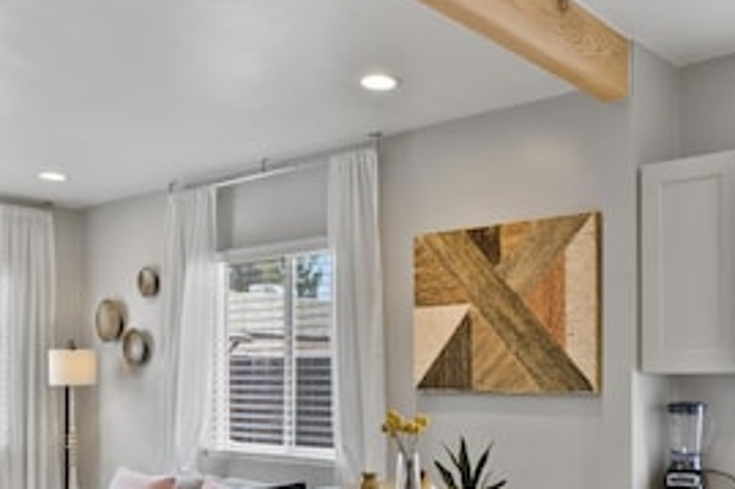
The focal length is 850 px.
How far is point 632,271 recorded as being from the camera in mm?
3389

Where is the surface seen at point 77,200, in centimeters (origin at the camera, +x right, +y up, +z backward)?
(-209, 28, -677)

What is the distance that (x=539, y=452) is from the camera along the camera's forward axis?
12.2ft

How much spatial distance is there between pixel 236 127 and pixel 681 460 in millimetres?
2859

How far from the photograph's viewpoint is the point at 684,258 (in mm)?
3251

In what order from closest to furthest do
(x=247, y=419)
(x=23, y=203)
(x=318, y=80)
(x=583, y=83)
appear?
(x=583, y=83) → (x=318, y=80) → (x=247, y=419) → (x=23, y=203)

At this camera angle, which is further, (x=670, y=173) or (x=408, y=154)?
(x=408, y=154)

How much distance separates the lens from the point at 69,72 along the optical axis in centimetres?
399

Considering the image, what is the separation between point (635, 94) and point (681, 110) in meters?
0.37

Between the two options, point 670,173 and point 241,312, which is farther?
point 241,312

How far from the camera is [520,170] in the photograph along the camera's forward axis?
400 cm

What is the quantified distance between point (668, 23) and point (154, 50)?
2.02 m

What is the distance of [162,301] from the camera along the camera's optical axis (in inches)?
241

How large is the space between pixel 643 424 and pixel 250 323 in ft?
9.70

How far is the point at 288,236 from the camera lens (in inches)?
212

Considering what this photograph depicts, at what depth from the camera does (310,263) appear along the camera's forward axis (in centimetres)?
522

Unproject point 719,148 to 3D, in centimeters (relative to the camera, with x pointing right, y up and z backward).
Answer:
(150, 41, -350)

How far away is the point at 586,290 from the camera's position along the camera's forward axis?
11.7 ft

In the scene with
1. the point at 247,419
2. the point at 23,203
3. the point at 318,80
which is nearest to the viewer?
the point at 318,80

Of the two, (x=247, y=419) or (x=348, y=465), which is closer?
(x=348, y=465)

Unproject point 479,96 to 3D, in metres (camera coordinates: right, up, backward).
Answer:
(0.53, 0.66, -4.01)

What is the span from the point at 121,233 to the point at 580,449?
4.22 metres

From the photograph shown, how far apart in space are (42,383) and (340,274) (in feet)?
9.85
